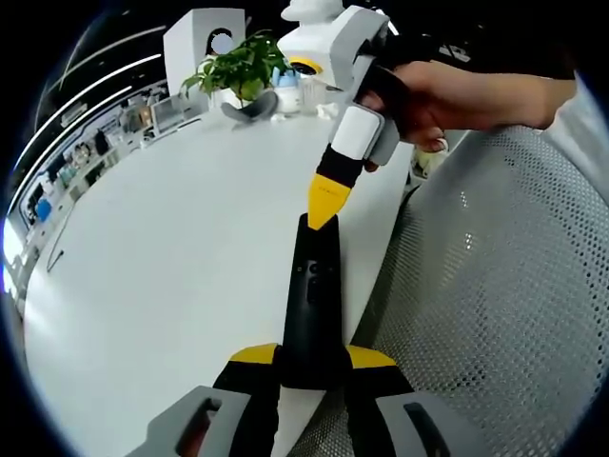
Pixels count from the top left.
Let me know the depth of the point at 247,185. Round it. Answer: 10 inches
Between the point at 269,218 and the point at 318,141, what's the distance? Round it. Answer: 9 inches
How far into the scene is the point at 443,223, counting from the camera? Round it. Answer: 6 inches
How far is the point at 443,223 away from the point at 272,238? Round it. Answer: 6 inches
